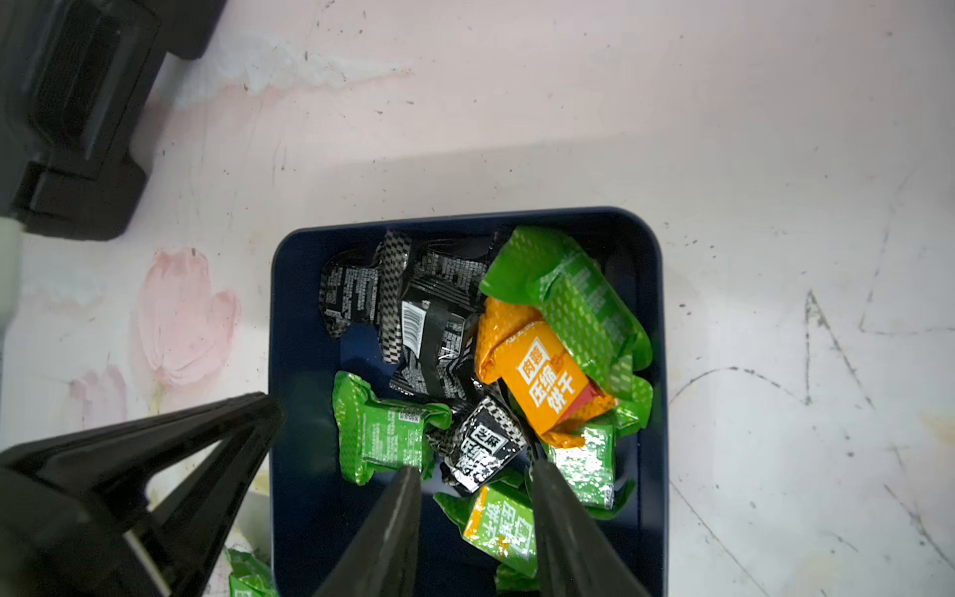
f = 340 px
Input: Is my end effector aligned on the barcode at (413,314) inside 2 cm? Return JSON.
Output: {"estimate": false}
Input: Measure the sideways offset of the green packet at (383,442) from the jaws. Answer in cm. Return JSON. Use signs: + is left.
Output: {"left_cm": 5.3}
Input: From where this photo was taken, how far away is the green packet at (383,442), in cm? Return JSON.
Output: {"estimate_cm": 19.7}
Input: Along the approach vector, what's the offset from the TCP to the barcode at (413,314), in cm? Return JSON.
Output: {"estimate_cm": 8.4}
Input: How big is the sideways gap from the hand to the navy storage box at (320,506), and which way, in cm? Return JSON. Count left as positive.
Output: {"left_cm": 9.5}
